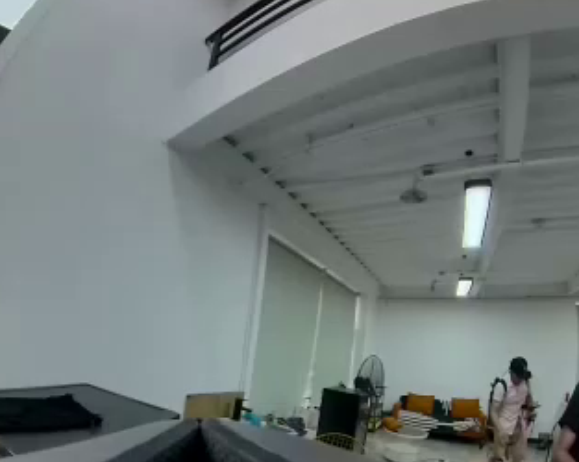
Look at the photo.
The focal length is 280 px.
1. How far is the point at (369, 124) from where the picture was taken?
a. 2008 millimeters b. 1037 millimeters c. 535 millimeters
a
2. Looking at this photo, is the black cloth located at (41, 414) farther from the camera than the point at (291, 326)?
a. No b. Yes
a
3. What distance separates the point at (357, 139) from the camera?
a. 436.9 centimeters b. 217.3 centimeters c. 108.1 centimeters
b
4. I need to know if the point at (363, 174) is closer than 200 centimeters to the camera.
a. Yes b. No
b
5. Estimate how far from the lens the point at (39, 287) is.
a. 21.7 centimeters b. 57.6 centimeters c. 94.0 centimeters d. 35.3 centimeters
c
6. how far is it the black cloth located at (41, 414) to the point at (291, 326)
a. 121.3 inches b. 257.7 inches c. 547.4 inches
a
